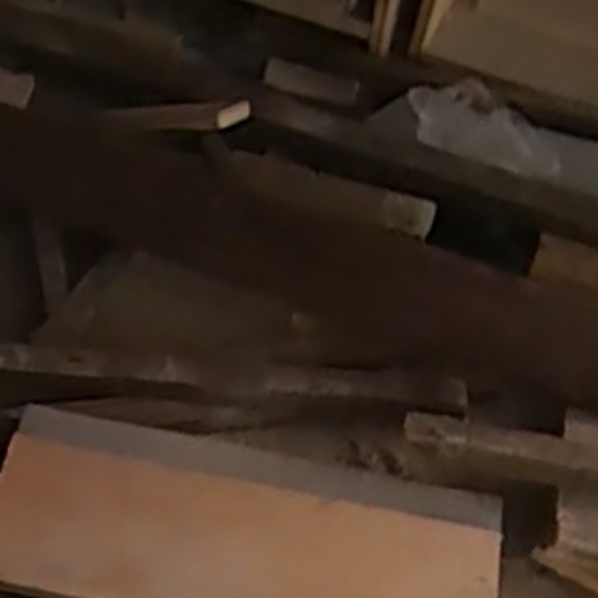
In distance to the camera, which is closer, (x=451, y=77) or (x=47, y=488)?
(x=47, y=488)

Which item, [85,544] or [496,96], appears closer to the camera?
[85,544]

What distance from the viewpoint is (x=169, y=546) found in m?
0.741

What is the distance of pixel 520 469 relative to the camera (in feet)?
2.674

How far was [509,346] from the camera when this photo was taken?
2.963 ft

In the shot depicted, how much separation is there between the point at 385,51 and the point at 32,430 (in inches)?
23.95

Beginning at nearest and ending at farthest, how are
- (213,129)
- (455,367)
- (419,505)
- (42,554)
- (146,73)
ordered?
1. (42,554)
2. (419,505)
3. (455,367)
4. (213,129)
5. (146,73)

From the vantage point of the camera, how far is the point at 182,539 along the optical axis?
0.745 metres

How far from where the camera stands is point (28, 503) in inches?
29.64

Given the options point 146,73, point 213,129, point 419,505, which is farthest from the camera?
point 146,73

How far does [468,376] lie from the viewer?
36.00 inches

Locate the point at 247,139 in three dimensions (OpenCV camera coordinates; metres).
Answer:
(-0.050, -0.150, 1.087)

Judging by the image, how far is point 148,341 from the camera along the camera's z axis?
34.53 inches

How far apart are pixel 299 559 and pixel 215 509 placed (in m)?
0.067

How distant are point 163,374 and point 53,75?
1.435ft

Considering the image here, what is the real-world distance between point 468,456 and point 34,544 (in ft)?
1.031

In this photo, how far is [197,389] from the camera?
86.5cm

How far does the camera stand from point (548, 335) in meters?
0.891

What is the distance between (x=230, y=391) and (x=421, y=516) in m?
0.175

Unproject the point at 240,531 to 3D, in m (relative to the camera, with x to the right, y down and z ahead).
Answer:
(-0.040, 0.160, 0.762)

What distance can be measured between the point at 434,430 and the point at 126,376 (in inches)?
9.38

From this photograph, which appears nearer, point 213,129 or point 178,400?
point 178,400

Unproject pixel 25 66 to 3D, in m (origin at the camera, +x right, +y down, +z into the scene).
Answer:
(-0.283, -0.239, 1.171)
